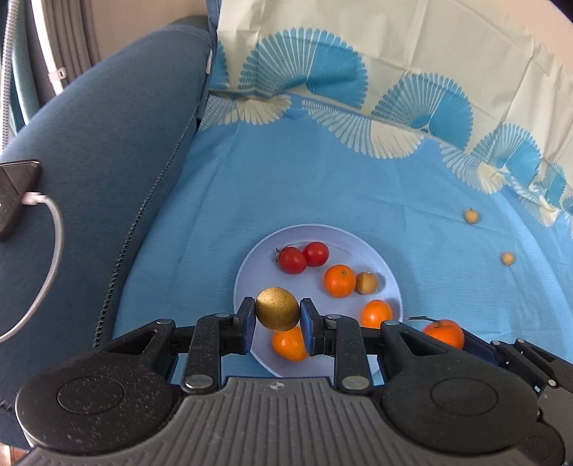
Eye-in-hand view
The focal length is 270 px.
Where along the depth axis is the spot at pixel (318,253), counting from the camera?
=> 311 millimetres.
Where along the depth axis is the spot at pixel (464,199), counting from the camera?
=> 446 millimetres.
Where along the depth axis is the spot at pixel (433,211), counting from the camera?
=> 414 millimetres.
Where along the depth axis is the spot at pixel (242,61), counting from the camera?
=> 427 millimetres.
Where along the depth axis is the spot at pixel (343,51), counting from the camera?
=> 407 millimetres.
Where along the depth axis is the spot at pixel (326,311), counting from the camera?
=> 295 millimetres.
